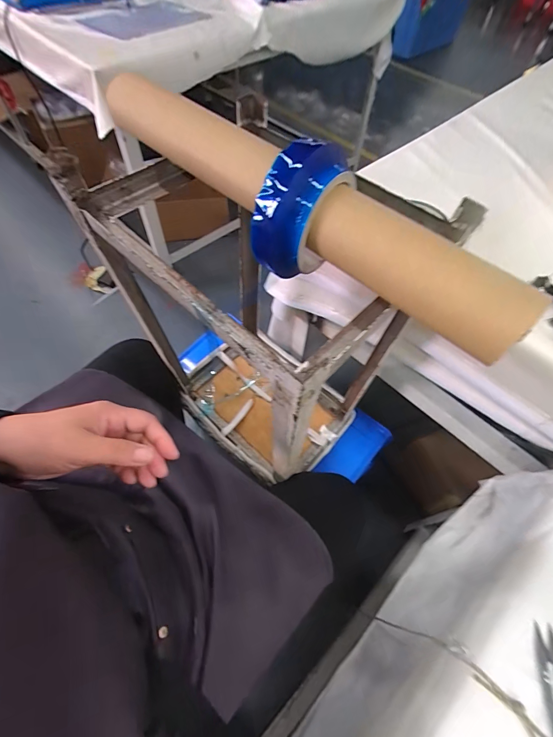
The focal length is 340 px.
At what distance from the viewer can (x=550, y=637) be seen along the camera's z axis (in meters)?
0.335

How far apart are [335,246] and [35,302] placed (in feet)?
5.263

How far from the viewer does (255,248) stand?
326 mm

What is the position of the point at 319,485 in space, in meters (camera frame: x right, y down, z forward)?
(0.090, 0.244, 0.702)

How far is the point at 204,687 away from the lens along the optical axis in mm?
328

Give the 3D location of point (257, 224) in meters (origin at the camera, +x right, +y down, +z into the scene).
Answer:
(-0.018, -0.131, 0.307)

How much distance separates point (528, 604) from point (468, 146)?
66.5cm

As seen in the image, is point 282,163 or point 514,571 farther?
point 514,571

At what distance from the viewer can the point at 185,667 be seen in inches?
12.43

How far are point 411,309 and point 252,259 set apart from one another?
1.435 feet

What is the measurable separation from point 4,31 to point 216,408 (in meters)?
1.326

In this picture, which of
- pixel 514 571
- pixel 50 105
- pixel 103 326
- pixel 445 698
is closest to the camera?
pixel 445 698

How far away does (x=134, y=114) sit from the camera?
0.402 meters

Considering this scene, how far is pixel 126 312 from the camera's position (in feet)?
4.857

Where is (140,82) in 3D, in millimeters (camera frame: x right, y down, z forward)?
(-147, -309, 365)

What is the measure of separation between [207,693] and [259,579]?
105 millimetres

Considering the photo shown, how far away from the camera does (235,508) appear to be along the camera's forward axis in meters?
0.457

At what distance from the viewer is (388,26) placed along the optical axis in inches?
50.38

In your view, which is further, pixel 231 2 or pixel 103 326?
pixel 103 326

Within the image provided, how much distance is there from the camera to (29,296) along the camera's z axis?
4.795 feet

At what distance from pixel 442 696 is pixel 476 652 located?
52 mm

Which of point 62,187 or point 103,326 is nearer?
point 62,187

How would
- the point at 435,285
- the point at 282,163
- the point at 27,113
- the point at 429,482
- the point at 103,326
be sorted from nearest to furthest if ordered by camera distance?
1. the point at 435,285
2. the point at 282,163
3. the point at 429,482
4. the point at 103,326
5. the point at 27,113
